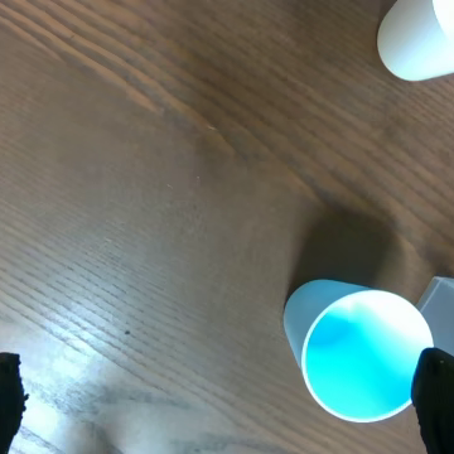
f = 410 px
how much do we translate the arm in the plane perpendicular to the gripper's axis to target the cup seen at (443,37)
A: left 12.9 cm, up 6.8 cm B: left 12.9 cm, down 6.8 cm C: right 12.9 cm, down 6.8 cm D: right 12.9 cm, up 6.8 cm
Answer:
D
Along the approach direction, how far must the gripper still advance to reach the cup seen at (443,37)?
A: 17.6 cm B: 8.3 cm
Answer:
A
